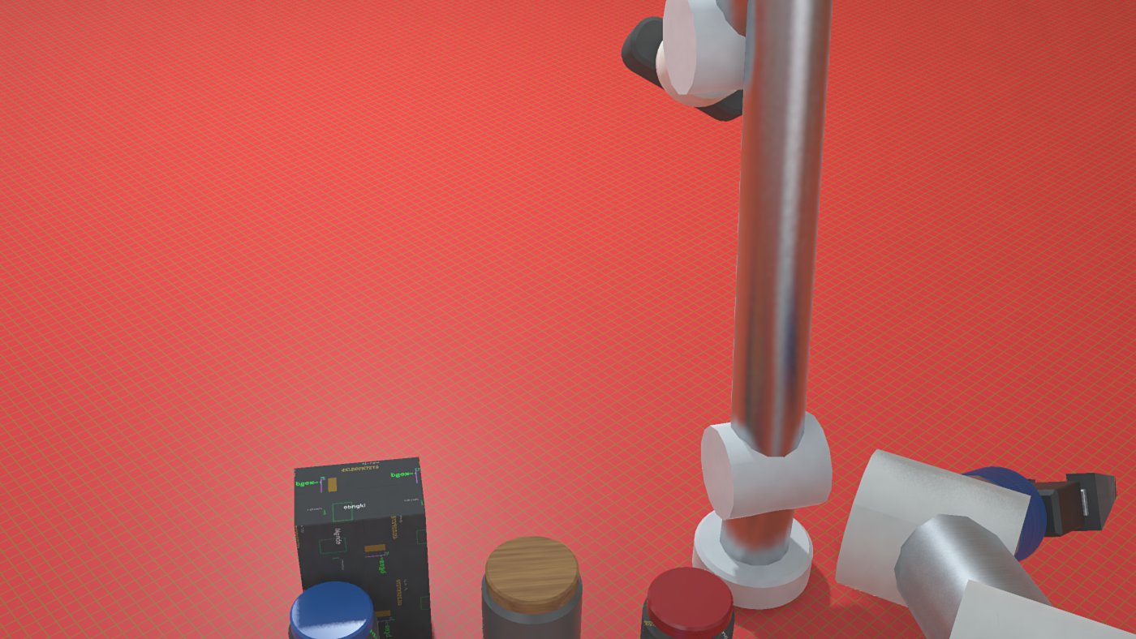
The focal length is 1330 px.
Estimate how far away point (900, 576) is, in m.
0.851
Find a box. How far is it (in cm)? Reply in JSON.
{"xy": [367, 538], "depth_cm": 103.2}
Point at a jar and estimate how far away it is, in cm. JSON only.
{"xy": [531, 591], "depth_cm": 100.8}
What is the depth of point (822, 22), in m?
0.948
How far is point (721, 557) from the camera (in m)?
1.171
